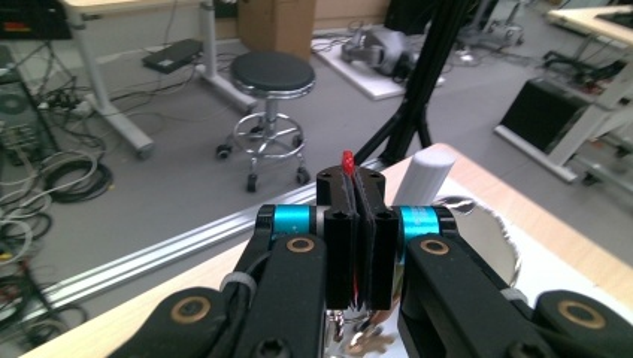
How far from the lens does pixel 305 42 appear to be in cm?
211.0

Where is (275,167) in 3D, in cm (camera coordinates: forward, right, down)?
(145.4, -18.4, -5.1)

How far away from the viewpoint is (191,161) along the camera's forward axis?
1401 mm

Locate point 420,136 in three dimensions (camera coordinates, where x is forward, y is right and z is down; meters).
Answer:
(1.435, 0.459, -0.189)

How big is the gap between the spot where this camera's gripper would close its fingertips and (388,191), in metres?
0.445

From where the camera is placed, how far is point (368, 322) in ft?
0.865

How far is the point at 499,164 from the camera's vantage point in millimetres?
1754

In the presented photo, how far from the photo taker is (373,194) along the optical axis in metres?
0.092

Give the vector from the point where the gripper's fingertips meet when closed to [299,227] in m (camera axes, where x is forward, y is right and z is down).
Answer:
(-0.028, -0.014, 0.005)

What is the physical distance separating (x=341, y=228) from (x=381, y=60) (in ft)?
7.167

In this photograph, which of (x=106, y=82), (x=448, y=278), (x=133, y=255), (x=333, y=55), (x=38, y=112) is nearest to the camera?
(x=448, y=278)

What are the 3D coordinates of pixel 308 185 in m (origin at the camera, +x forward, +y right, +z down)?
(1.403, -0.036, 0.029)

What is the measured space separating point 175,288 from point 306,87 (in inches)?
35.32

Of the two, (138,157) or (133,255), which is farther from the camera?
(138,157)

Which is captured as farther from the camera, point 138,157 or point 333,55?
point 333,55

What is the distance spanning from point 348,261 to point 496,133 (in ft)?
7.222

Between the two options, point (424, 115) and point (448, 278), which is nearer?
point (448, 278)

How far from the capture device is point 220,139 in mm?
1531

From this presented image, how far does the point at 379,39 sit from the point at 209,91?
3.661 feet

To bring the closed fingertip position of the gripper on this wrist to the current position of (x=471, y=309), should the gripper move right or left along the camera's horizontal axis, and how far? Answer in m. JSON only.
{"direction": "right", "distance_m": 0.016}

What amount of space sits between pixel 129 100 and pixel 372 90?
1372mm

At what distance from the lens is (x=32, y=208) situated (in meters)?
1.110

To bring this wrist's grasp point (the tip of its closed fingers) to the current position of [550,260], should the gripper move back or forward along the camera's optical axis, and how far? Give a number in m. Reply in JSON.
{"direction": "forward", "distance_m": 0.360}

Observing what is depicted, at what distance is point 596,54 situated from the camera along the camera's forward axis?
313.6 centimetres

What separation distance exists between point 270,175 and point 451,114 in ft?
4.316

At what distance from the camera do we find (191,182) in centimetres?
131.6

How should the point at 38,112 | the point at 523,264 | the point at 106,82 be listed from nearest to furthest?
the point at 523,264 < the point at 38,112 < the point at 106,82
